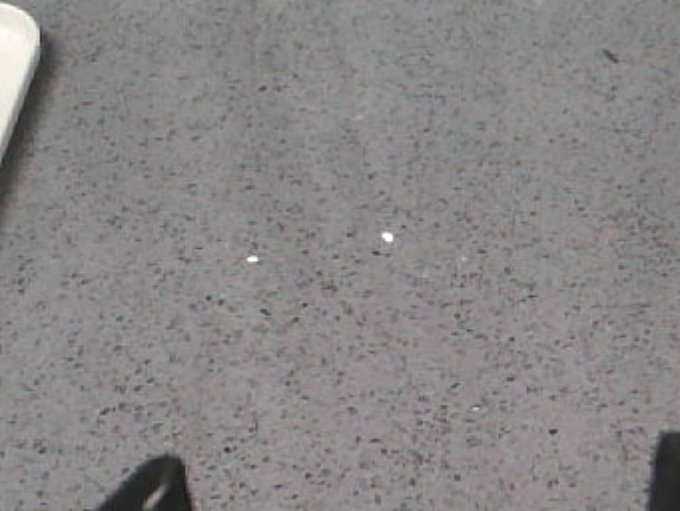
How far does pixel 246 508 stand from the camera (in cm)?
31.3

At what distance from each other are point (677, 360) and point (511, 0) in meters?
0.224

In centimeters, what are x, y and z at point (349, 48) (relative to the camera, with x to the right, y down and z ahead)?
(0.5, -9.8, 46.8)

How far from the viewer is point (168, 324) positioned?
0.363 meters

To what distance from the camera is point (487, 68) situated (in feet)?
1.485

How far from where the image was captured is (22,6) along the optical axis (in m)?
0.501

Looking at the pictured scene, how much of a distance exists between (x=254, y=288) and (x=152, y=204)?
0.209 feet

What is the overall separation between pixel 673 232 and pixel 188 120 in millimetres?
212

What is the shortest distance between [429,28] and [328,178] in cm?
11.3

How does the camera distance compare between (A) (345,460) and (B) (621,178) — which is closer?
(A) (345,460)

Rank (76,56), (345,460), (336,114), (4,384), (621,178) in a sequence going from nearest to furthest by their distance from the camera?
(345,460)
(4,384)
(621,178)
(336,114)
(76,56)

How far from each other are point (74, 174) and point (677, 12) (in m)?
0.294

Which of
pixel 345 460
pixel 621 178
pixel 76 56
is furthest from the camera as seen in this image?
pixel 76 56

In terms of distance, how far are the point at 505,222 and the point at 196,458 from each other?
0.151 m

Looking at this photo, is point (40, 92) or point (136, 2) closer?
point (40, 92)

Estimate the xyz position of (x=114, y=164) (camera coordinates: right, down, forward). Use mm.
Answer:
(-94, -38, 422)

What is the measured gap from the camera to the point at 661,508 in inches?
4.18

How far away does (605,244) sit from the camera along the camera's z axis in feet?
1.236

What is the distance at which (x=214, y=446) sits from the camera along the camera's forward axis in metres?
0.329

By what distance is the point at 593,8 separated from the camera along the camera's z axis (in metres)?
0.479

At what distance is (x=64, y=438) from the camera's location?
0.335 metres

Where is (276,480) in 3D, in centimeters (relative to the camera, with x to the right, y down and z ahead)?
(-2.0, 7.2, 31.9)

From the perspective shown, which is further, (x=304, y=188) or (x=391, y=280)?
(x=304, y=188)
